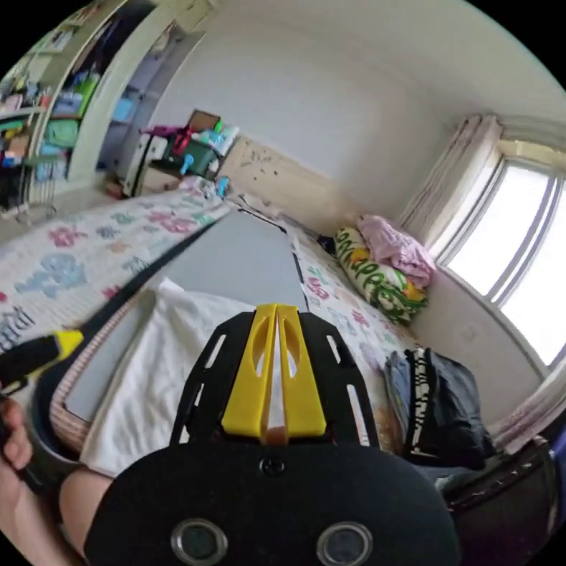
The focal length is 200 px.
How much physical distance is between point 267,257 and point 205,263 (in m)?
0.454

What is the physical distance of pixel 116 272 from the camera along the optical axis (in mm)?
465

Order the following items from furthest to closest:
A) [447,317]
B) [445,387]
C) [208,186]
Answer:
[208,186] → [447,317] → [445,387]

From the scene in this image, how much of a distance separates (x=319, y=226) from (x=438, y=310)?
6.421 feet

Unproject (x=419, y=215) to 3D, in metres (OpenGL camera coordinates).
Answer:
(1.907, 1.013, -2.449)

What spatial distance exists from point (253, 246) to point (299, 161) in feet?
7.004

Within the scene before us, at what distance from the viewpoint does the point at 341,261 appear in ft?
7.380

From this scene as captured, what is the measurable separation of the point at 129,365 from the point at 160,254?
0.474 metres

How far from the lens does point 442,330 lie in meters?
1.448

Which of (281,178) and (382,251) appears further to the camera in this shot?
(281,178)

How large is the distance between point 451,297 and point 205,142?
10.228ft

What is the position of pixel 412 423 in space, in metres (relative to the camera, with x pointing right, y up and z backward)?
(0.440, -0.444, -0.483)

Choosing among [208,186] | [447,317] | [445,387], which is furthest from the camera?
[208,186]

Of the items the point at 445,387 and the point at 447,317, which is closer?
the point at 445,387

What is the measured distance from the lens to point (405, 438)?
0.455 metres

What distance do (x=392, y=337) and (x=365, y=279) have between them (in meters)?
0.569

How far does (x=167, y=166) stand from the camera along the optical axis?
2.032 meters

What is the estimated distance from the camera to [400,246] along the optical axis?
1.705m

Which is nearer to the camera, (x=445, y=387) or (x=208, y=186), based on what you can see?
(x=445, y=387)

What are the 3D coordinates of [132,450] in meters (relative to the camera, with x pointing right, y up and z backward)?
(-0.212, -0.223, -0.168)

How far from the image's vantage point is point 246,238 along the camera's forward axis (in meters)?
1.260

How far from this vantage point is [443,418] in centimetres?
42.9

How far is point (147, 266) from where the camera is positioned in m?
0.559
